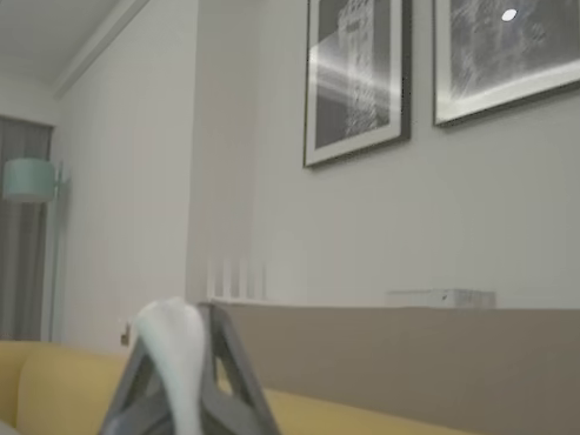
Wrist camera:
Input: More than 6 feet between the camera and the beige ledge near 550,392? Answer yes or no.
Output: No
Input: Say which is more distant from the camera: the surface at 459,75 or the surface at 288,181.
Output: The surface at 288,181
Input: Report the depth value at the surface at 184,269.
Output: 6.6 feet
Input: When you look at this photo, can you tell me which of the two, the surface at 61,365 or the surface at 394,213, is positioned farther away from the camera that took it?
Output: The surface at 61,365
Input: How far does the surface at 291,22 lie from the point of view of this shot?
Output: 7.3 feet
